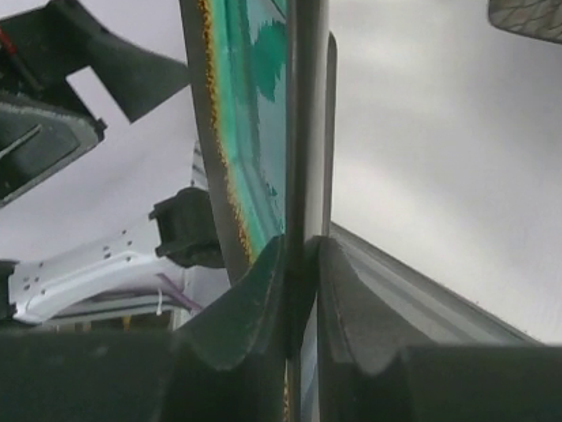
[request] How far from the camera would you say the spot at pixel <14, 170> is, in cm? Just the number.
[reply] 31.0
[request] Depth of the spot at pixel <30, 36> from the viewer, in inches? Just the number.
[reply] 13.9
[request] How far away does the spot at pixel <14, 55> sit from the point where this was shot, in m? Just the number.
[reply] 0.343
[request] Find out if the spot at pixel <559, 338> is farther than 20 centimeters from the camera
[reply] yes
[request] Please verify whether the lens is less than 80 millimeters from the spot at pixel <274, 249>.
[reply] no
